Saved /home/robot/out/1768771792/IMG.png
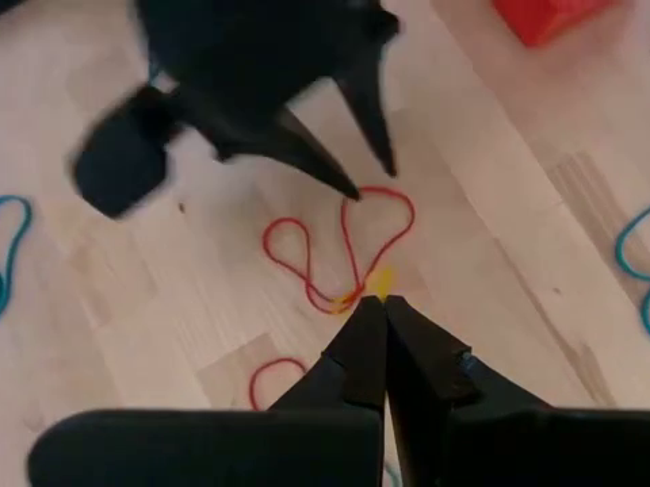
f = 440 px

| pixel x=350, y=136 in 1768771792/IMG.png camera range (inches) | 10.5 |
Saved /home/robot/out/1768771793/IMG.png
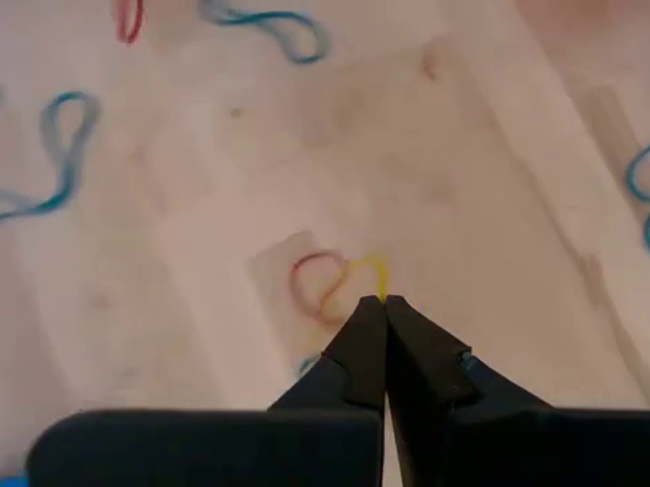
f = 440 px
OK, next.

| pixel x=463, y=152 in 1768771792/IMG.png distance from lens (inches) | 10.1 |
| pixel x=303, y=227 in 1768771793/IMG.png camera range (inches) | 11.2 |
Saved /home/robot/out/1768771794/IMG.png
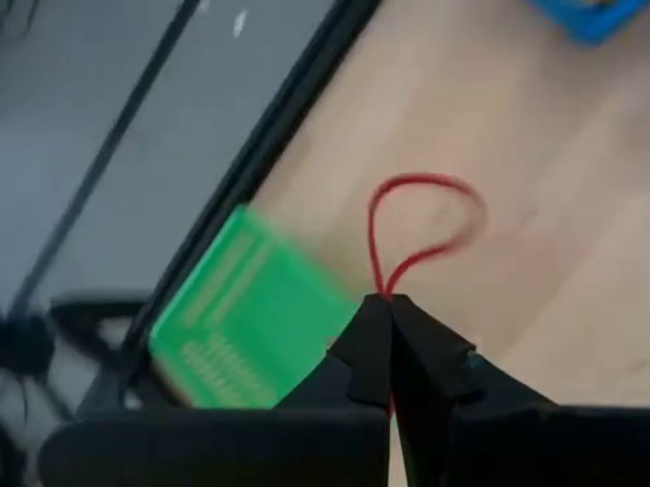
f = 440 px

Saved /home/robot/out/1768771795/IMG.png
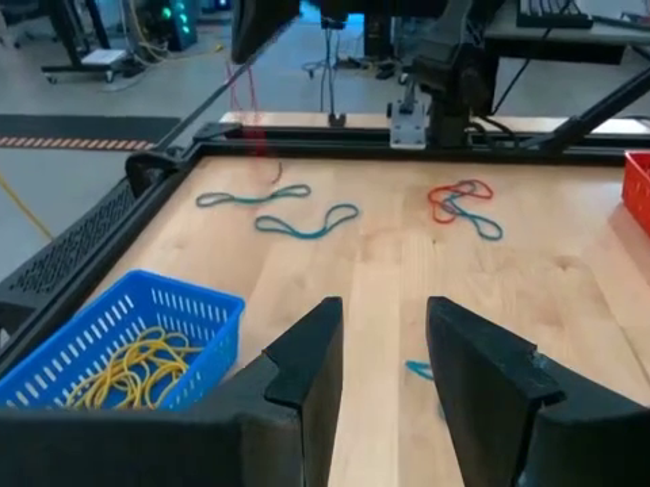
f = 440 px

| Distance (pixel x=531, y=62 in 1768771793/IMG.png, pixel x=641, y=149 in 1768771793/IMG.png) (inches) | 3.5 |
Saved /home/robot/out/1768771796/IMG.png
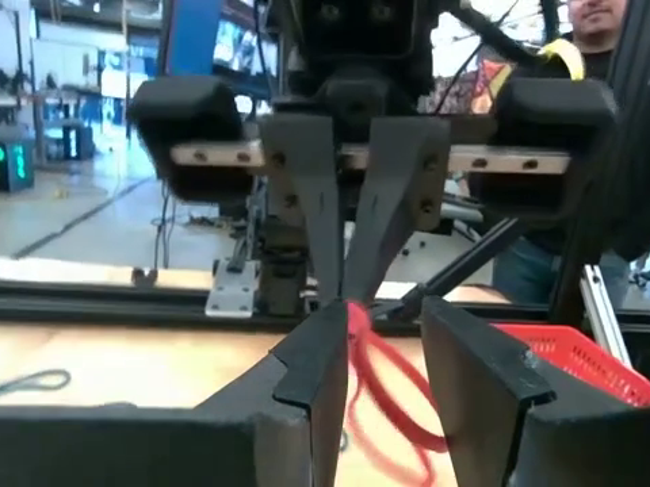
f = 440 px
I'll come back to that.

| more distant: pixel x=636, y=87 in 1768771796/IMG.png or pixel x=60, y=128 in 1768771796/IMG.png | pixel x=60, y=128 in 1768771796/IMG.png |
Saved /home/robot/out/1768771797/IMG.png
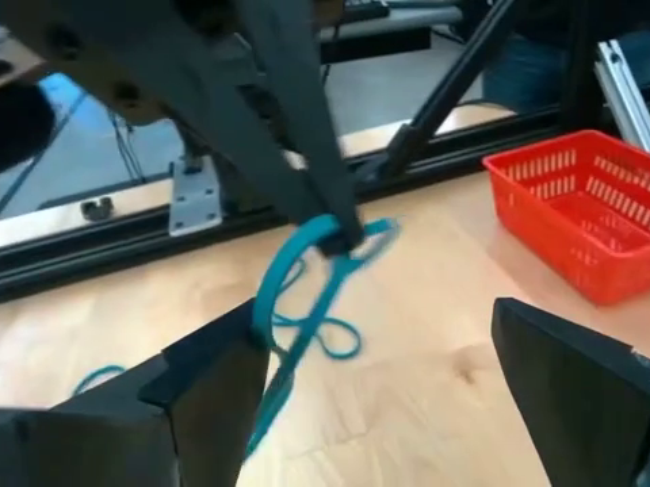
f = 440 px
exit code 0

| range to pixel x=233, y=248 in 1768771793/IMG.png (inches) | 11.3 |
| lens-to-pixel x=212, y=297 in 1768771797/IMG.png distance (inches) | 14.4 |
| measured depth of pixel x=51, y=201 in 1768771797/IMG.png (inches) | 102.1 |
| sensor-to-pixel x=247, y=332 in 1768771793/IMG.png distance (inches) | 11.1 |
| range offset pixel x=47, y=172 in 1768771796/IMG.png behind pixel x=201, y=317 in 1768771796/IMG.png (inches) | 163.8 |
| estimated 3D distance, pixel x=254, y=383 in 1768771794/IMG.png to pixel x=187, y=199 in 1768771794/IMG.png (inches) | 47.6 |
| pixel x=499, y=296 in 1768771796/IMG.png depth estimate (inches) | 26.2 |
